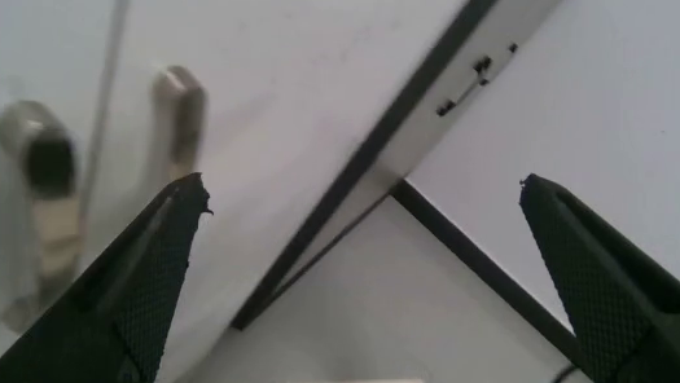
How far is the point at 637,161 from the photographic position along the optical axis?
106.8 centimetres

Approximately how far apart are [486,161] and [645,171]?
386mm

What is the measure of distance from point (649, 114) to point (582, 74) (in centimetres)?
18.3

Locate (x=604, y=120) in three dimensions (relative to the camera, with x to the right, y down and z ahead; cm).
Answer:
(66.5, -17.8, 107.8)

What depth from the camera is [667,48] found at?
38.67 inches

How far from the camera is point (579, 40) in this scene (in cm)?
105.0

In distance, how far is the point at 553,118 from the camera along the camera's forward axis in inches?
43.78

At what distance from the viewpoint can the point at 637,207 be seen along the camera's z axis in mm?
1054

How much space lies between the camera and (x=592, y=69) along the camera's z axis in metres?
1.057

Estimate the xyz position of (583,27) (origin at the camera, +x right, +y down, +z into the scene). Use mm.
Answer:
(590, -398, 1043)

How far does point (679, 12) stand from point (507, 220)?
593mm

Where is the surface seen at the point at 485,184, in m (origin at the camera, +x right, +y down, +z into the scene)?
(0.384, -0.019, 1.134)

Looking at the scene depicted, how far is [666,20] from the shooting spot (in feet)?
3.167

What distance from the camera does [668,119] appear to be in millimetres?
1018

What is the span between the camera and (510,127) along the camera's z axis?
112.0 cm
